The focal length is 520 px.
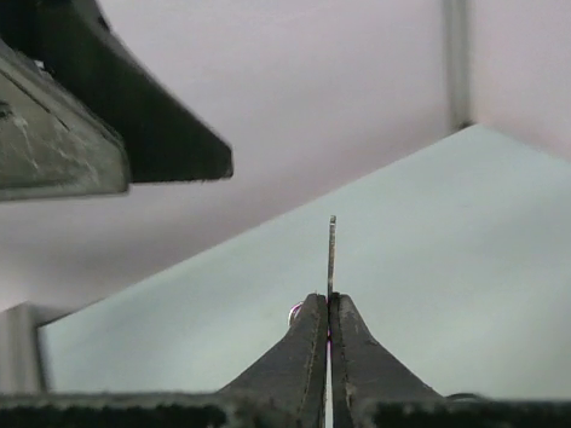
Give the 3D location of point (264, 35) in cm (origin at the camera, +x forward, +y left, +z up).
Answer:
(69.7, 2.6, 23.1)

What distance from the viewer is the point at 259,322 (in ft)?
1.892

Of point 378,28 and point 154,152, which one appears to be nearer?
point 154,152

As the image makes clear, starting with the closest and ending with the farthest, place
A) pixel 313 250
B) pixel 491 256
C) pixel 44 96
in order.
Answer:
pixel 44 96, pixel 491 256, pixel 313 250

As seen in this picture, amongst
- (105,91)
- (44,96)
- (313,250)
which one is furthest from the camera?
(313,250)

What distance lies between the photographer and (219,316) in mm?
601

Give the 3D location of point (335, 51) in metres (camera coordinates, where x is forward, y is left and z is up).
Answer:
(0.750, -0.073, 0.230)

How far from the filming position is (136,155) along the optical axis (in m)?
0.197

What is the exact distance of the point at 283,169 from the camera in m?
0.794

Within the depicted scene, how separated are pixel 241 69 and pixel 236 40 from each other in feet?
0.121

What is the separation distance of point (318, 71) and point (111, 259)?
0.390 meters

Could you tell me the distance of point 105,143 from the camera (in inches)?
5.23

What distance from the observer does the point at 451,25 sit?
80.4cm

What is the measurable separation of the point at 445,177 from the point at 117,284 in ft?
1.610

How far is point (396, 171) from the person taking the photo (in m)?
0.774

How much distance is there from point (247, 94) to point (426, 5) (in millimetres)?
306

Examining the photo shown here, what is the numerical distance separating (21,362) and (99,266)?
165mm

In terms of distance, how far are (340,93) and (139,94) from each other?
2.012 ft

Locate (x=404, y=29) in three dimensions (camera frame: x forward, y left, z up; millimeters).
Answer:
(782, -179, 275)

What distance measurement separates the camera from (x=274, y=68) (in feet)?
2.367

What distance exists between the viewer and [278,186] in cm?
80.3

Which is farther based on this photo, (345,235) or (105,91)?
(345,235)

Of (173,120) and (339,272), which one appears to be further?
(339,272)
